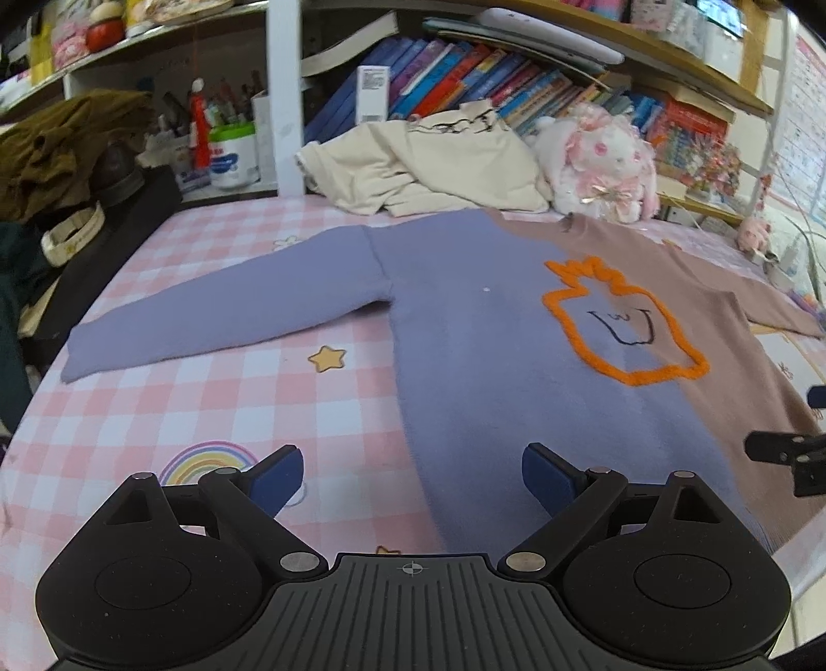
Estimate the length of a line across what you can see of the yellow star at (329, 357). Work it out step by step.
True size ≈ 2.5 cm
Edge pixels: (310, 362), (345, 354)
Size in the image = √((345 − 310)² + (362 − 354)²) = 36 px
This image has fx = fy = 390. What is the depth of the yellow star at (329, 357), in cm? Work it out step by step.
Depth = focal length × true size / size in the image = 390 × 2.5 / 36 = 27.1 cm
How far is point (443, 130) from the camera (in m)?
0.486
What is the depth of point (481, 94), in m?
0.497
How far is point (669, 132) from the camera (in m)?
0.526
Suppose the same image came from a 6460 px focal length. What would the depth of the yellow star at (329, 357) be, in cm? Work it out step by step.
Depth = focal length × true size / size in the image = 6460 × 2.5 / 36 = 448.6 cm
